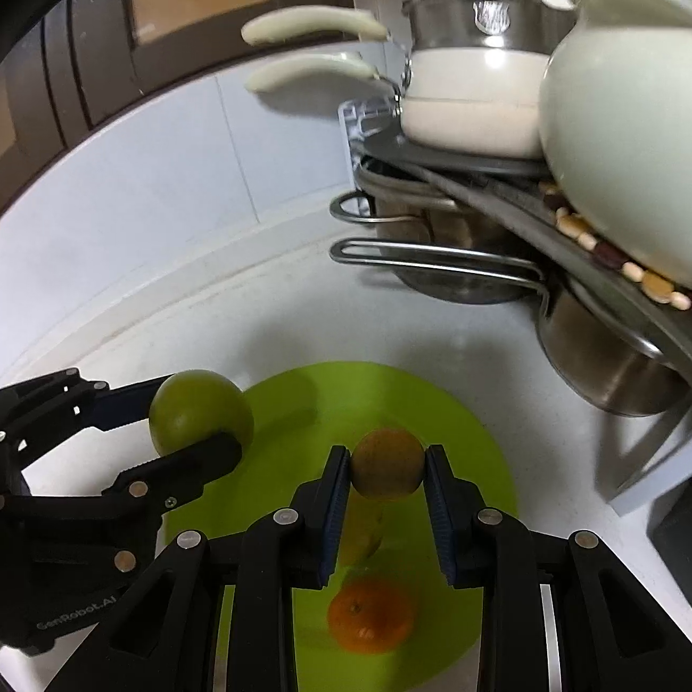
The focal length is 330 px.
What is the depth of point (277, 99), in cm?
24.7
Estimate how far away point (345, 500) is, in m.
0.101
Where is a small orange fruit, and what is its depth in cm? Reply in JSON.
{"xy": [371, 616], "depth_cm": 11.4}
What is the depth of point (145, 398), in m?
0.124
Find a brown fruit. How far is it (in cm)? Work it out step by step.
Location: (386, 464)
Opposite edges: (351, 464), (423, 464)
Size in the image = 423 - 351 = 72 px
Actual size: about 2.5 cm
Depth = focal length * actual size / size in the image = 330 * 2.5 / 72 = 11.5 cm
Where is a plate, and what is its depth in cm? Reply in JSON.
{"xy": [309, 409], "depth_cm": 22.3}
